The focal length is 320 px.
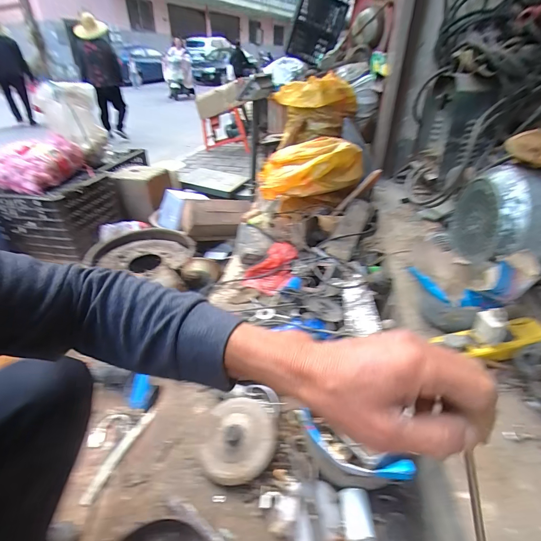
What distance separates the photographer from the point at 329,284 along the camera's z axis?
2.726 ft

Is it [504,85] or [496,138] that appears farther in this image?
[496,138]

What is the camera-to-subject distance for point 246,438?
57.2cm

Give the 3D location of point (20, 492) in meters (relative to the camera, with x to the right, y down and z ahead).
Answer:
(-0.301, 0.267, 0.380)

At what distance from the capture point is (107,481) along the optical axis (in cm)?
70.0

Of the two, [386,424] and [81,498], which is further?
[81,498]

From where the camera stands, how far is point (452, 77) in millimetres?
1058

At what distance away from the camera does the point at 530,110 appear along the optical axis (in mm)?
921

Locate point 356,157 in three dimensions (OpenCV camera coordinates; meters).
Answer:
(0.306, -0.401, 1.122)

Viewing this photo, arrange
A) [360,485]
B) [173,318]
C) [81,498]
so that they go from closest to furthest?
[173,318] < [360,485] < [81,498]

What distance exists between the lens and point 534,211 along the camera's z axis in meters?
0.605

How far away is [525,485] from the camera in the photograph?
0.389 m

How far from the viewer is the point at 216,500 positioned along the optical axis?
528 millimetres

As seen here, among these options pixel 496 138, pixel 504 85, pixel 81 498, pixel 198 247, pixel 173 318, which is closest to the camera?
pixel 173 318

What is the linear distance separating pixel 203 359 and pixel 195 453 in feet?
1.385

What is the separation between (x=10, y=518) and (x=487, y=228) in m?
0.930

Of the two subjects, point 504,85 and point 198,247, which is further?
point 198,247

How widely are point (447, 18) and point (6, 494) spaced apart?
1.614 meters

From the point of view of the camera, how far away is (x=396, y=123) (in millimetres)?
1379

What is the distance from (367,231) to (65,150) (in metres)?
1.633

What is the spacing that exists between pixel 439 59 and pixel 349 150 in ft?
1.759

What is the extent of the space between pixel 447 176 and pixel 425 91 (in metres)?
0.381

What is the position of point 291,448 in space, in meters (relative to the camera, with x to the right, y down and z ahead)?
(0.038, 0.322, 0.572)
